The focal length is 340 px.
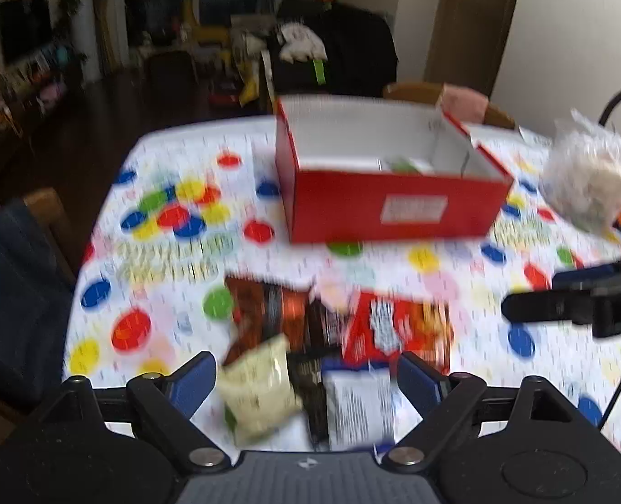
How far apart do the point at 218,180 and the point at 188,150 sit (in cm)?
12.4

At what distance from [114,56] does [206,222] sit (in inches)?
187.74

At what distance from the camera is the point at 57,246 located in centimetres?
49.7

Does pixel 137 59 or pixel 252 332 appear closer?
pixel 252 332

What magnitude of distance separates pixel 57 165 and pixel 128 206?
2186mm

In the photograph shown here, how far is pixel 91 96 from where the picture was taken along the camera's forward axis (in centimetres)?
294.1

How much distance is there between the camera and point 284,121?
0.410m

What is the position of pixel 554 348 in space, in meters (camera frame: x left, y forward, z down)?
(-0.290, 0.315, 0.109)

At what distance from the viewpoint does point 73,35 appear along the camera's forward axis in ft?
9.224

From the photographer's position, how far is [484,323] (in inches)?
13.26

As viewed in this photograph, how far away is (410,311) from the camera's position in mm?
302

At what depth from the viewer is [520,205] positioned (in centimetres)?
52.0

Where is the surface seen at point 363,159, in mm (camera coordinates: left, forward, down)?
(-90, 557, -157)

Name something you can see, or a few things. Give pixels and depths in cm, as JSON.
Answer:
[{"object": "cream packet", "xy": [258, 388], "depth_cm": 21.6}, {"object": "red box", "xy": [394, 209], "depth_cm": 37.3}, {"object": "red packet", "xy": [402, 328], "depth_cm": 29.0}, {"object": "dark brown packet", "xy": [272, 311], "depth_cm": 26.8}, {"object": "white packet", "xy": [358, 404], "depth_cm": 23.2}]

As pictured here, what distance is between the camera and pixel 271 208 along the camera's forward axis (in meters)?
0.446

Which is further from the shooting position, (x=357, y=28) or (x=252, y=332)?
(x=357, y=28)

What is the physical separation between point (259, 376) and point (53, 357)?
0.413 m

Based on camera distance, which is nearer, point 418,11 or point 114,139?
point 418,11
